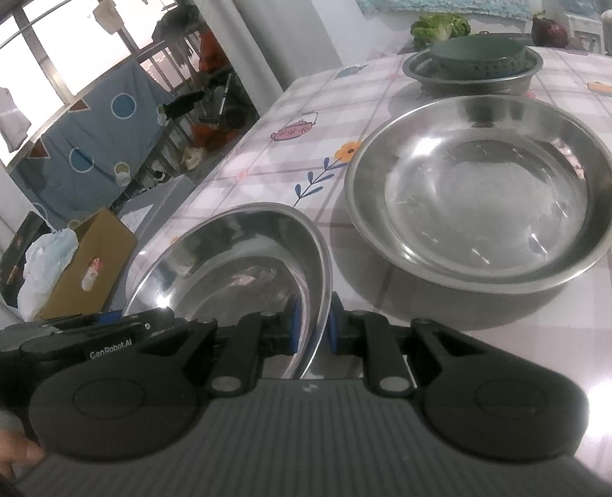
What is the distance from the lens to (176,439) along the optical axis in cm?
3.7

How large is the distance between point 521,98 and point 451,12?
193.1 cm

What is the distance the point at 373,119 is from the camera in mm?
312

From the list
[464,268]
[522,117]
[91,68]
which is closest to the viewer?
[464,268]

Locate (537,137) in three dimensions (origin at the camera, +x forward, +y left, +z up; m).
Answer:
(0.161, -0.179, 0.075)

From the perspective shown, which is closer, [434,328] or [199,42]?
[434,328]

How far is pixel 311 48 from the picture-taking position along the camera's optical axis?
1.51 metres

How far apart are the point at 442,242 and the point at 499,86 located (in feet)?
0.52

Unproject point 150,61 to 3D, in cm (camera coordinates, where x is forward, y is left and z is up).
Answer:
(189.0, 142.1, 151.3)

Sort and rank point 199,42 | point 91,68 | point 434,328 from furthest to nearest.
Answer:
point 199,42 → point 91,68 → point 434,328

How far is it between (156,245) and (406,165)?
308mm

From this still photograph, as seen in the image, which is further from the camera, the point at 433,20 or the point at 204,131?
the point at 204,131

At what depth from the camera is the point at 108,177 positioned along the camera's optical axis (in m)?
1.78

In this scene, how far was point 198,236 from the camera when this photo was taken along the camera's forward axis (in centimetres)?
21.6

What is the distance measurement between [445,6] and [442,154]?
1972 millimetres

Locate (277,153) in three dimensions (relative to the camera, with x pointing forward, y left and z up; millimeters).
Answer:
(356, 42, 102)

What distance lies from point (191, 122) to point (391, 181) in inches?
93.06

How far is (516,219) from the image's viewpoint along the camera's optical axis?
0.485ft

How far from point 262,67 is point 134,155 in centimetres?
129.2

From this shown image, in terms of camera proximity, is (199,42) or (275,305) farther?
(199,42)

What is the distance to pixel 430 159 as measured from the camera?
0.21 metres

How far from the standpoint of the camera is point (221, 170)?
15.84 inches

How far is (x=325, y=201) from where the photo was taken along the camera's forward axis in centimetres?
24.5
